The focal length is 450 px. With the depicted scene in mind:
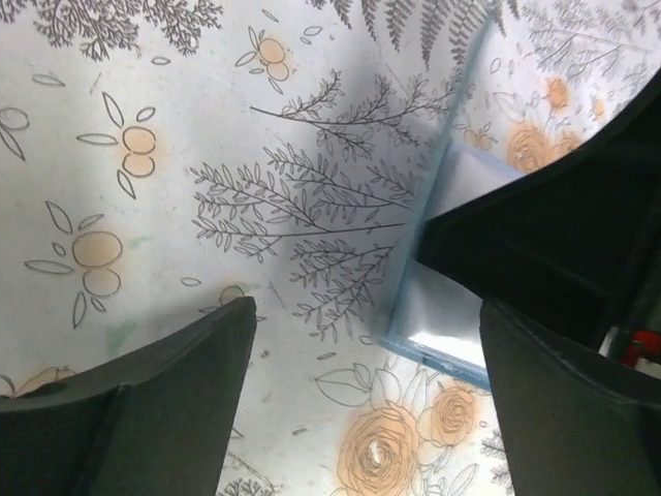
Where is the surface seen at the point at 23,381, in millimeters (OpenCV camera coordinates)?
(-83, 36, 128)

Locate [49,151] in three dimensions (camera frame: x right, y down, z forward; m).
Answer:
(-0.081, -0.028, 0.136)

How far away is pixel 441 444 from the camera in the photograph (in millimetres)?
191

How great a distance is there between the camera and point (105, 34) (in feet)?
0.479

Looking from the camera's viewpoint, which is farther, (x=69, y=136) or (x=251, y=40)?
(x=251, y=40)

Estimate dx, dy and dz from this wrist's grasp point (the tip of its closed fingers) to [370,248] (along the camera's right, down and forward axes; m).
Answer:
(0.004, -0.020, 0.035)

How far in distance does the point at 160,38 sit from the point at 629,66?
318 mm

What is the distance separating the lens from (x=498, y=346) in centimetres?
12.8

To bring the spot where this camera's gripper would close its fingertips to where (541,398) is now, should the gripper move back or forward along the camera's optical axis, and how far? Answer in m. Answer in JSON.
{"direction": "back", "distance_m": 0.054}

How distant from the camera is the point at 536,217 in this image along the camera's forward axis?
0.448ft

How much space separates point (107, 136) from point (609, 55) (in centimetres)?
31.7

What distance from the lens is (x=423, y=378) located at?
190 millimetres

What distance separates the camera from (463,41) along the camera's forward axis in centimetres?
22.2

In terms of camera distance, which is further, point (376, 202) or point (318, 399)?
point (376, 202)

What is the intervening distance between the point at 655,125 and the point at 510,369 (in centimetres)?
7.4

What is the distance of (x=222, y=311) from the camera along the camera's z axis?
0.434 ft

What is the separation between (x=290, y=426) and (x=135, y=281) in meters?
0.073

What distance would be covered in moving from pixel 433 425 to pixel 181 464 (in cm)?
12.4

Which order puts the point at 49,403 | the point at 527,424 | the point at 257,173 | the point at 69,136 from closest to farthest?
the point at 49,403 < the point at 527,424 < the point at 69,136 < the point at 257,173

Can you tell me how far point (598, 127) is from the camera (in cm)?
27.5

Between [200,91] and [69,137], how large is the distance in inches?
1.70

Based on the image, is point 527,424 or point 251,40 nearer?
point 527,424

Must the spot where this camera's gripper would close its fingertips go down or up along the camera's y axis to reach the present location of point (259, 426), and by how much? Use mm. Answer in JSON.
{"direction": "down", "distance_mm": 41}

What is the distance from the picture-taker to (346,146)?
0.183 meters

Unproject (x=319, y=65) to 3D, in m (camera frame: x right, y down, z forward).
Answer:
(-0.004, -0.073, 0.181)

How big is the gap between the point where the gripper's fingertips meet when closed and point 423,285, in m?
0.053

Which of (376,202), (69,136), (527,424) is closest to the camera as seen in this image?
(527,424)
